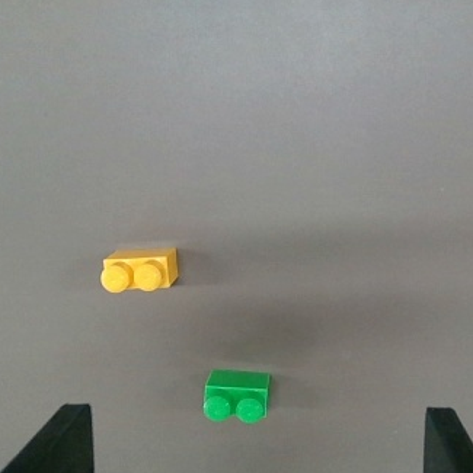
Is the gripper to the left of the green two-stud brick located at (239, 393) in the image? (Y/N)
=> N.
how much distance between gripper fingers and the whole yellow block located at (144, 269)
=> 38.6 centimeters.
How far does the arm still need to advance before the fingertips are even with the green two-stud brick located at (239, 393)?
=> 38.6 centimeters.
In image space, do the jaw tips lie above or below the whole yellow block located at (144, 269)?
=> Below.
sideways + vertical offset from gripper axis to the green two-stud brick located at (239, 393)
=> Left 4.8 centimeters; down 15.9 centimeters.
